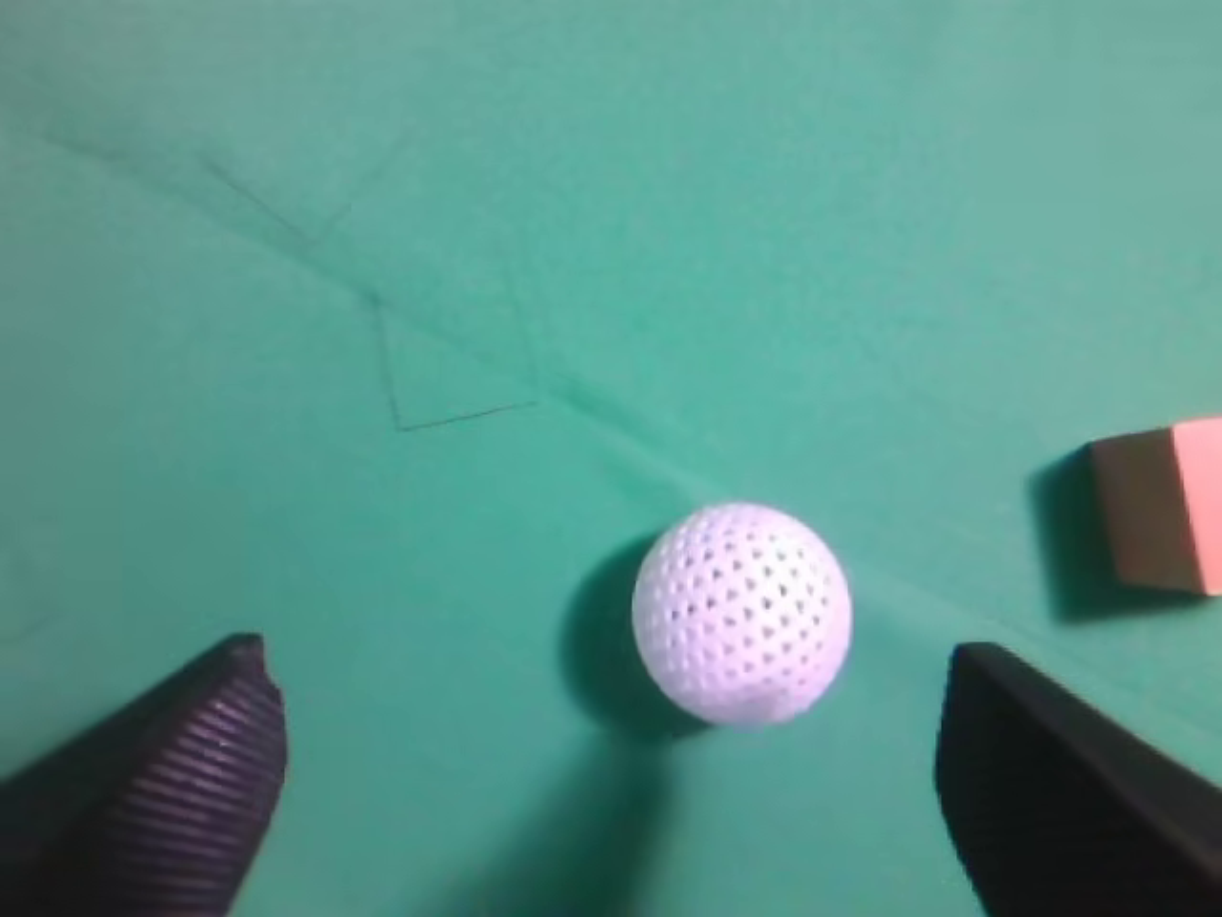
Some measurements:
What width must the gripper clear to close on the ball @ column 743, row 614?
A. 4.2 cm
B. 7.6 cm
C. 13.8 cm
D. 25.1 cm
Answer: A. 4.2 cm
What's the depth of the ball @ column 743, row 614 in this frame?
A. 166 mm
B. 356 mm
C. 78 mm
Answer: A. 166 mm
